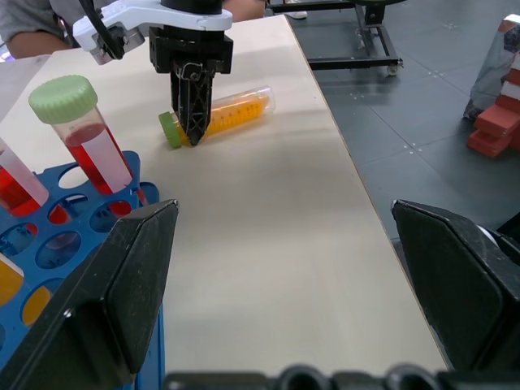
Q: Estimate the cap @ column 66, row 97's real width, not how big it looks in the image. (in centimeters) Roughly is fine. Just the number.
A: 3
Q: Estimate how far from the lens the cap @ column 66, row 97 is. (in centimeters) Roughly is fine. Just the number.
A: 18
